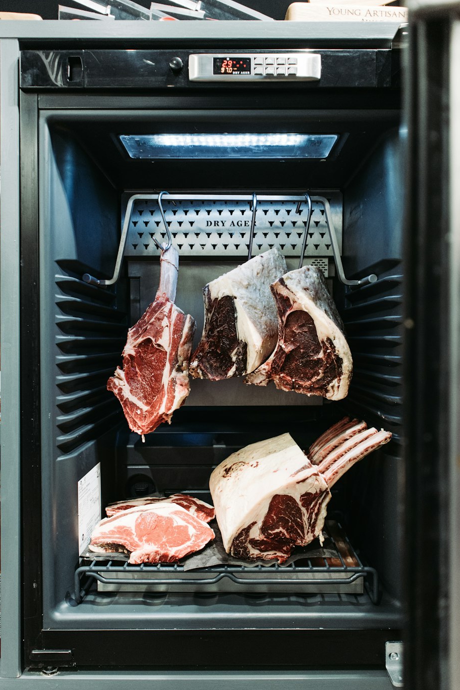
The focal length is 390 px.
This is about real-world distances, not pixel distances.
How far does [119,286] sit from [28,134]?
0.44 m

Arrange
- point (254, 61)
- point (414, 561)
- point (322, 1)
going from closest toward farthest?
point (414, 561), point (254, 61), point (322, 1)

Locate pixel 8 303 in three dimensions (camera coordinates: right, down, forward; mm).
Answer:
(-420, -78, 750)

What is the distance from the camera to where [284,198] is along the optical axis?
1.10 meters

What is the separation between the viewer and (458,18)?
0.88 ft

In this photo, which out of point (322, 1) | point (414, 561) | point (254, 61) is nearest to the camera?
point (414, 561)

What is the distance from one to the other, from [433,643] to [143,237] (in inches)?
42.0

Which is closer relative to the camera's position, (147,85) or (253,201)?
(147,85)

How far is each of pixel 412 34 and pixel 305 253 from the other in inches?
32.6

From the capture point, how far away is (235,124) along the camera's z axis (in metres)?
0.77

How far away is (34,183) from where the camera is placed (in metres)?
0.76

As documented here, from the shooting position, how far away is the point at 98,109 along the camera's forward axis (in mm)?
750

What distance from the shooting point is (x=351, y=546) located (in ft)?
2.95

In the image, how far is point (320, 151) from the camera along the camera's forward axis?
936 mm

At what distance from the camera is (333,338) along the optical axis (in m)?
0.84

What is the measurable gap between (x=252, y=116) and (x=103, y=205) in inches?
18.5

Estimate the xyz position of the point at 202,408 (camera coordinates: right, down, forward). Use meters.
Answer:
(-0.08, 0.19, 1.16)

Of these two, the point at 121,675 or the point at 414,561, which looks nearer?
the point at 414,561

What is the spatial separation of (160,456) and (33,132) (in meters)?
0.79

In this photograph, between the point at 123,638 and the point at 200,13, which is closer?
the point at 123,638

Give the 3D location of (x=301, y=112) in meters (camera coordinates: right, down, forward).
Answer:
(0.13, -0.44, 0.75)

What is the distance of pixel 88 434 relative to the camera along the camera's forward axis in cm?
89

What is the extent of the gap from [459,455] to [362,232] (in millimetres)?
790
